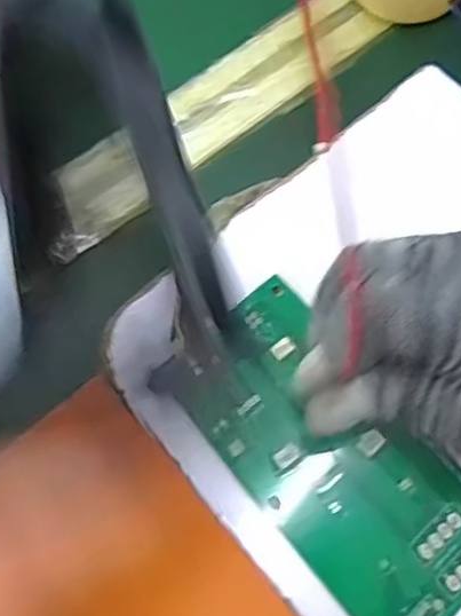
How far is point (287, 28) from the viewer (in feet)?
1.231

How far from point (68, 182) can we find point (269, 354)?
13.2 centimetres

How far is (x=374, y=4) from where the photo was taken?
374 millimetres

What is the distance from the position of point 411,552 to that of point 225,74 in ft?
0.783

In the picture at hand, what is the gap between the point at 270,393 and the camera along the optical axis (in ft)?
0.946

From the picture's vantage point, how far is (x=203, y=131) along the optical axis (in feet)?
1.174

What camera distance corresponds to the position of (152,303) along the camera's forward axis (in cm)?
30.9

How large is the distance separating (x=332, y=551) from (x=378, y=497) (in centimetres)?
2.5

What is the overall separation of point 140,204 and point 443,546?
196 millimetres

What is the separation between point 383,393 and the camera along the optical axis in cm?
25.1

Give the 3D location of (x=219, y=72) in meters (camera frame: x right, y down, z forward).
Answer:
(-0.006, -0.122, 0.369)

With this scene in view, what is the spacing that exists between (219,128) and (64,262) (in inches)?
4.05

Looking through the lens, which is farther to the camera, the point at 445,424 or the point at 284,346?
the point at 284,346

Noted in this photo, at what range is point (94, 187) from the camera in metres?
0.346

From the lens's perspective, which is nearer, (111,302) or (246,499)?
(246,499)

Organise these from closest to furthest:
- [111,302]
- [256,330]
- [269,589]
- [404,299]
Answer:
[404,299], [269,589], [256,330], [111,302]

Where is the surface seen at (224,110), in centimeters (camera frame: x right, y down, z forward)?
(-0.3, -10.0, 36.2)

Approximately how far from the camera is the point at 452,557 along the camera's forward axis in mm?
267

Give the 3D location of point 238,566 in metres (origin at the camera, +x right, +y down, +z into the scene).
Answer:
(0.003, 0.090, 0.271)

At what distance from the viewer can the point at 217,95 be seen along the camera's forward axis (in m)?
0.364

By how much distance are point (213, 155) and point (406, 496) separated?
0.594 feet

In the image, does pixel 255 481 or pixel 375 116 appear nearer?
pixel 255 481

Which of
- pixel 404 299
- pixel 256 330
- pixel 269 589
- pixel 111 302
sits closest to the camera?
pixel 404 299
